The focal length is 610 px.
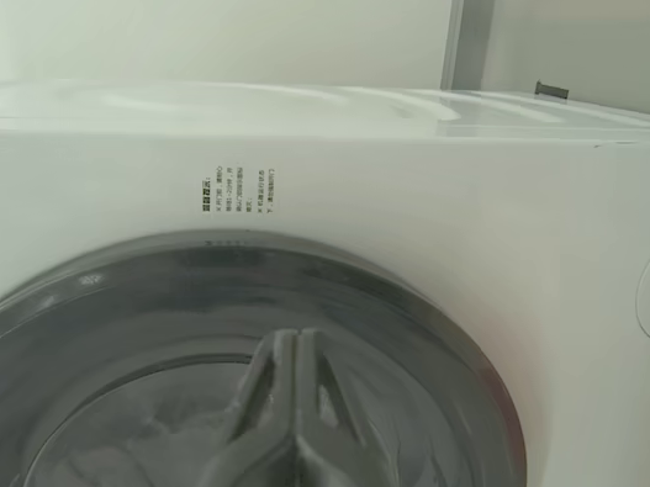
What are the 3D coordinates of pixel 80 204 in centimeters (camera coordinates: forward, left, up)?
(39.4, 15.5, 2.4)

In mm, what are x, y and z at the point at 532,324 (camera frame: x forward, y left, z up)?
(472, -161, -63)

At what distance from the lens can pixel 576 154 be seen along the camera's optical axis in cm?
44.1

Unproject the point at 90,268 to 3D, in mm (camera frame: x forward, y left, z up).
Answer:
(391, 150, -16)

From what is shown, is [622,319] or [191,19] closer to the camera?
[622,319]

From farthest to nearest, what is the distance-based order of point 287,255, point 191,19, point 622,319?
point 191,19
point 622,319
point 287,255

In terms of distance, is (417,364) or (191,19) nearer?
(417,364)

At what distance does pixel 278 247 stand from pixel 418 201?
104mm

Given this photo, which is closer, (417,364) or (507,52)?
(417,364)

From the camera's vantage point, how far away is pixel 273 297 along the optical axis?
1.347 feet

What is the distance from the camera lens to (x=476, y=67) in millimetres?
1057

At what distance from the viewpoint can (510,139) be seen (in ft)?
1.416

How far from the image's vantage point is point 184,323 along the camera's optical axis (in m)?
0.413

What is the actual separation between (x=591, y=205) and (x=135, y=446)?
39.7cm

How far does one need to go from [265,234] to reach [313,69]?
64.4cm

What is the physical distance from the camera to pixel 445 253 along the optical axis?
444 millimetres

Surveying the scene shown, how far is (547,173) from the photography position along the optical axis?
441 mm

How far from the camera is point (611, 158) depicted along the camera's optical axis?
17.57 inches

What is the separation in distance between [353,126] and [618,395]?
0.317 metres

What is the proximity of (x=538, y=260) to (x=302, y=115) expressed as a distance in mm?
213

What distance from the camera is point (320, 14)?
975 millimetres

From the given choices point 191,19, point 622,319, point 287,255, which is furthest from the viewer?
point 191,19
